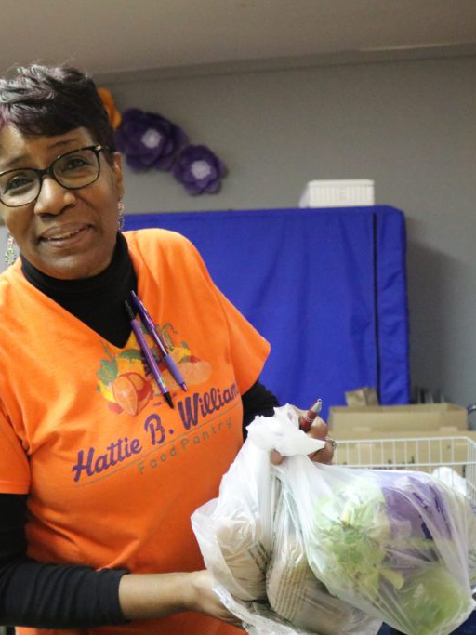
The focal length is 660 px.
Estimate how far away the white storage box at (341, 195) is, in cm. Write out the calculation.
Opposite edges: (301, 194), (374, 192)
Real size ≈ 32.2 cm
Apparent size = sqrt((374 - 301)^2 + (194 - 192)^2) = 73 px
Depth = focal length * real size / apparent size = 660 * 32.2 / 73 = 291.1 cm
